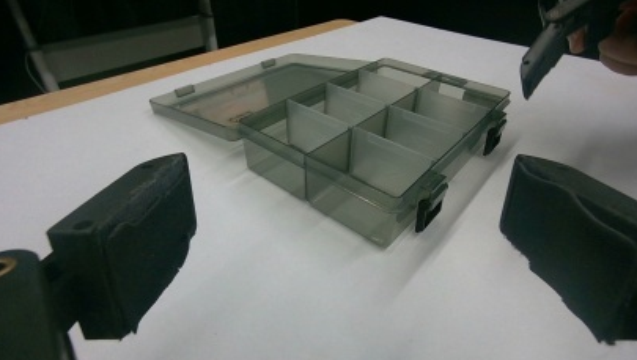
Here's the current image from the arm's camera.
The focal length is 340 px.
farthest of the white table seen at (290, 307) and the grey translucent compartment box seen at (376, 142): grey translucent compartment box
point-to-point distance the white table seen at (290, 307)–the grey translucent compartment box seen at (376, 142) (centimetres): 12
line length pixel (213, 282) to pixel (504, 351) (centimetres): 15
